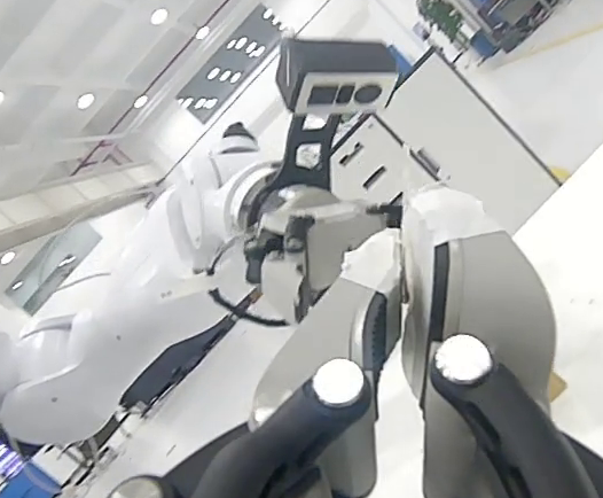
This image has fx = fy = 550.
(1) How far off is the surface at [2, 46] from whoever took this picture?
1. 31.3 feet 2. 14.3 feet 3. 21.2 feet
Solution: 2. 14.3 feet
(2) Please tell me the depth of the surface at [32, 255] as seen from the camera.
1. 39.3 feet 2. 10.5 feet 3. 20.3 feet 4. 76.0 feet
Solution: 3. 20.3 feet
(3) How far would I have to move to get from the surface at [32, 255] to the surface at [171, 69] in a straight line?
1. 12.3 feet 2. 5.4 feet 3. 8.1 feet 4. 3.5 feet
Solution: 3. 8.1 feet
(4) Guess how far the surface at [171, 69] is from the lens.
1. 19.8 feet 2. 35.6 feet 3. 114.5 feet 4. 63.8 feet
Solution: 1. 19.8 feet
(5) The surface at [409, 94] vs the surface at [216, 104]: is the first one farther from the camera?
1. Yes 2. No
Solution: 2. No
